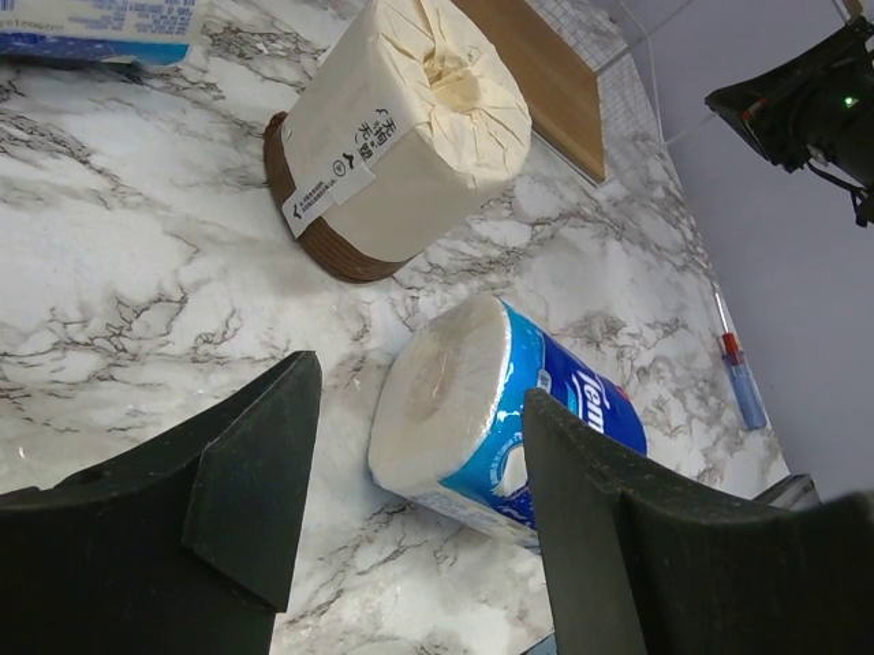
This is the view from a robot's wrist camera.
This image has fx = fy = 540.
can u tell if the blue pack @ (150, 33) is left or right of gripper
left
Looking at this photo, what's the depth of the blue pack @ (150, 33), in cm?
23.5 centimetres
